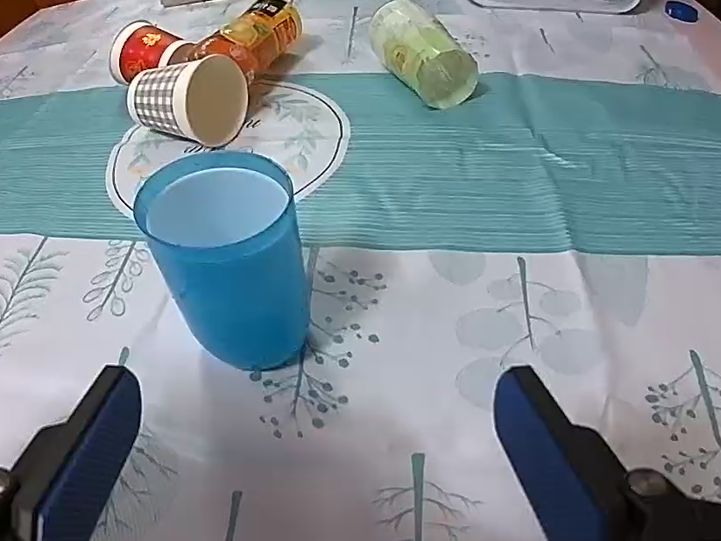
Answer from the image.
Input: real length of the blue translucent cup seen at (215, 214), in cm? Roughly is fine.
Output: around 11 cm
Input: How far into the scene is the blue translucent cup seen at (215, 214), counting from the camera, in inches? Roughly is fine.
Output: around 9 in
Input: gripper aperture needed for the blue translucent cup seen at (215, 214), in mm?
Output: around 61 mm
